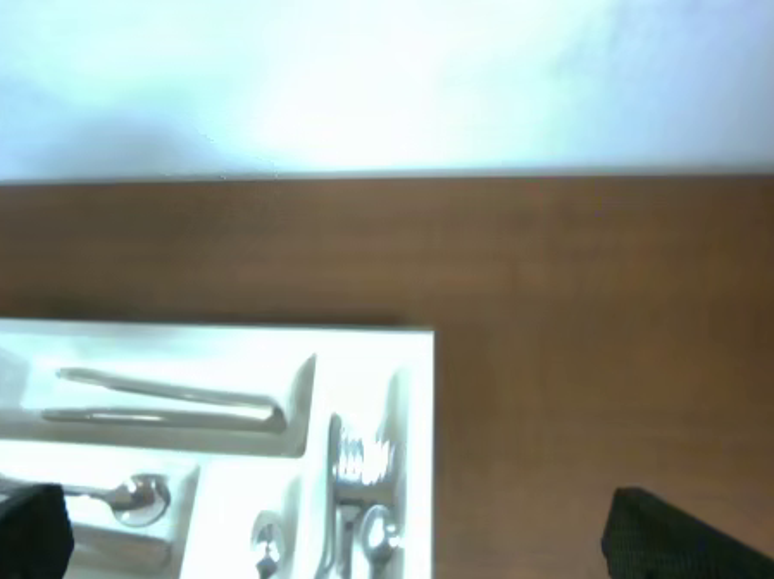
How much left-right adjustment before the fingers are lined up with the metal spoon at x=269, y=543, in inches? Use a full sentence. Measured sideways from the fingers, the position of the metal spoon at x=269, y=543 is 2.0 inches to the left.
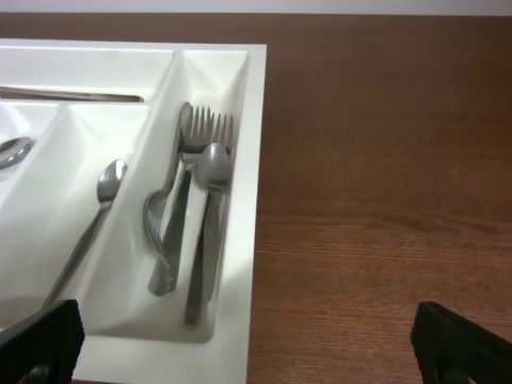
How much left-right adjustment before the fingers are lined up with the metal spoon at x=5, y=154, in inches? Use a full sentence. Measured sideways from the fingers, the position of the metal spoon at x=5, y=154 is 8.9 inches to the left.
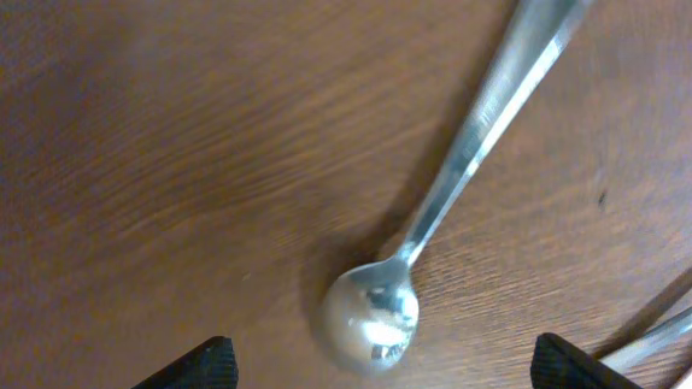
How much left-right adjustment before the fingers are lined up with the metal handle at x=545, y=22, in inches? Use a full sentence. Measured sideways from the fingers, the position of the metal handle at x=545, y=22 is 2.2 inches to the right.
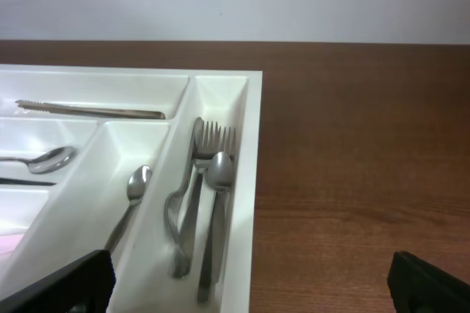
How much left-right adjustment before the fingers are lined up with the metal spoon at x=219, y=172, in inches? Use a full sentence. Measured sideways from the fingers, the position of the metal spoon at x=219, y=172 is 1.2 inches to the left.
